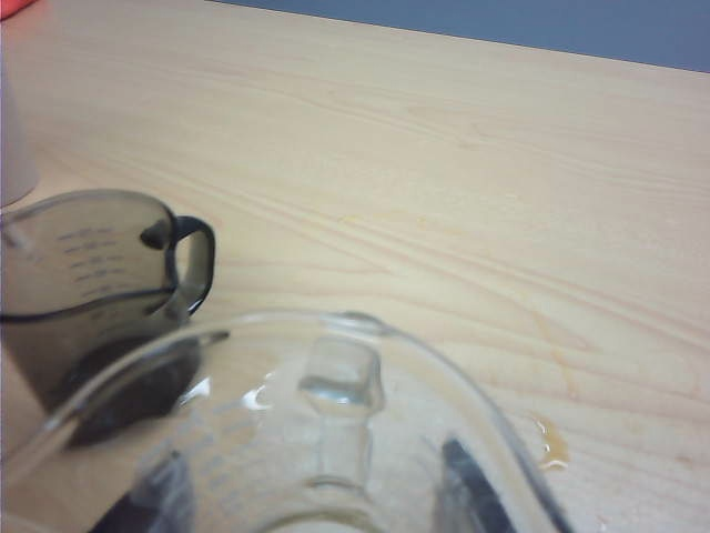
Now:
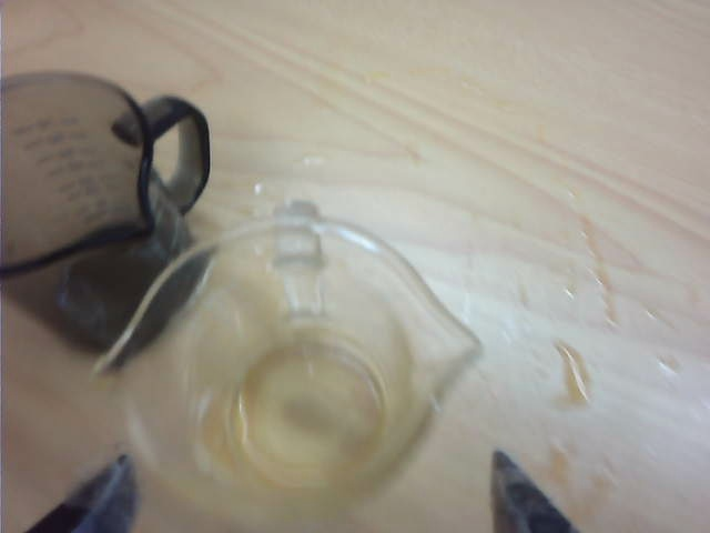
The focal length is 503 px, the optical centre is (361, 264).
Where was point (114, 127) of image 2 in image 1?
[143, 235]
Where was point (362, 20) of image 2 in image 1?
[335, 182]
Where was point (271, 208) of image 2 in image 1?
[262, 315]
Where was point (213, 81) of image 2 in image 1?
[214, 226]
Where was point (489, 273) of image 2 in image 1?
[459, 357]
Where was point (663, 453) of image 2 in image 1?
[642, 503]
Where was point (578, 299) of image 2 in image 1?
[539, 374]
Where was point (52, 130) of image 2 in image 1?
[91, 234]
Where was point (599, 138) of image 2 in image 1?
[536, 253]
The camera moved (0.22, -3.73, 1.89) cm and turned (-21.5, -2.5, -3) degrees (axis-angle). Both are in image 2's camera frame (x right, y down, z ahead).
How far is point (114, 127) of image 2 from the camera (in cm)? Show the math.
Same point in image 1: (143, 235)
Lens distortion: small
Without the rotation = (143, 235) rotated by (21.5, 2.5, 3) degrees = (155, 22)
Parallax in y = 22 - 127 = -105 px
Pixels from centre = 22 - 264 = -242 px
Depth = (focal length * move down - pixels from centre * move ahead) / parallax = (503 * (-3.73) - (-242) * 1.89) / (-105) = (-1876.19 - (-457.38)) / (-105) = -1418.81 / (-105) = 13.5 cm
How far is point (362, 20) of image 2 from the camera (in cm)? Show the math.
Same point in image 1: (335, 182)
Lens distortion: small
Without the rotation = (335, 182) rotated by (21.5, 2.5, 3) degrees = (365, -36)
Parallax in y = -36 - 20 = -56 px
Pixels from centre = -36 - 264 = -300 px
Depth = (focal length * move down - pixels from centre * move ahead) / parallax = (503 * (-3.73) - (-300) * 1.89) / (-56) = (-1876.19 - (-567)) / (-56) = -1309.19 / (-56) = 23.4 cm
